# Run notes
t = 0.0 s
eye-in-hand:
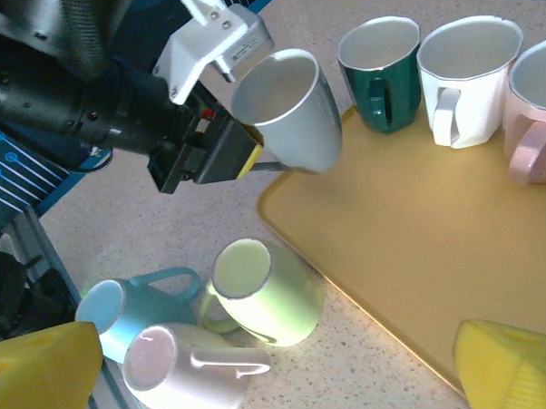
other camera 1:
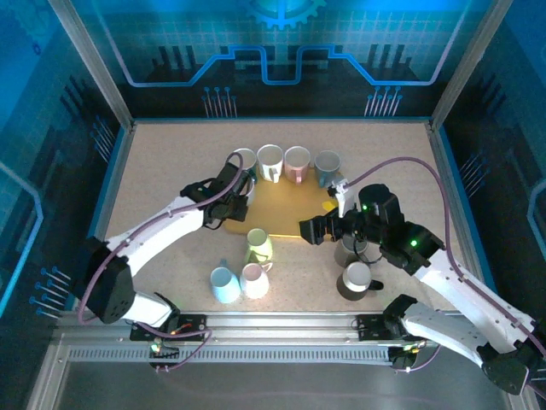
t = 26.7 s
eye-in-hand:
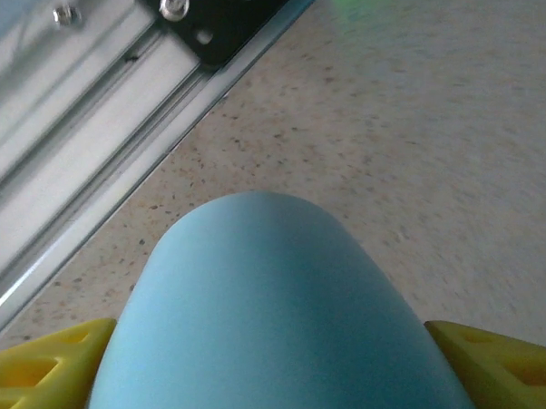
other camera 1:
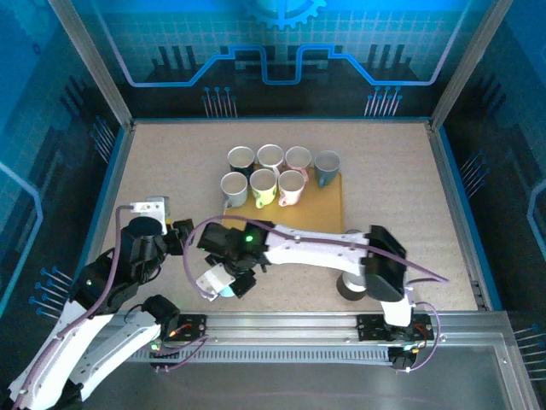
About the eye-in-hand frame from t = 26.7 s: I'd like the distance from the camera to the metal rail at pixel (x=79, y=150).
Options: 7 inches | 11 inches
7 inches
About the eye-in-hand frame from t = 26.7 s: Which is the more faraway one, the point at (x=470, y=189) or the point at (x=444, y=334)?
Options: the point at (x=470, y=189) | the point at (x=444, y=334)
the point at (x=470, y=189)
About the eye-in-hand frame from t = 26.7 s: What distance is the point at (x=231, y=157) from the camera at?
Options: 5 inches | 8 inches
8 inches
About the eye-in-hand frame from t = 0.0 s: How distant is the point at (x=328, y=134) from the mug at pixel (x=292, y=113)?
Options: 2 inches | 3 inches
2 inches
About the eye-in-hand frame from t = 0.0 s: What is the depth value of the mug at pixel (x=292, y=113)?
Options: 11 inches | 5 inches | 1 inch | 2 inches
11 inches
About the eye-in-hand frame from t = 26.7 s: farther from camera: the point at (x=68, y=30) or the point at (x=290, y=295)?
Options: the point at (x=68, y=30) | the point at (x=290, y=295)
the point at (x=68, y=30)
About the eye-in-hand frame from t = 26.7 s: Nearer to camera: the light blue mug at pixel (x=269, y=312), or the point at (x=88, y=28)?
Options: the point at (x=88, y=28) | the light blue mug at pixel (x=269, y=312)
the light blue mug at pixel (x=269, y=312)
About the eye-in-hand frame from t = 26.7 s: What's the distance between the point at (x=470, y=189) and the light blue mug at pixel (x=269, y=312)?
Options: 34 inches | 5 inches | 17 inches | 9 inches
9 inches
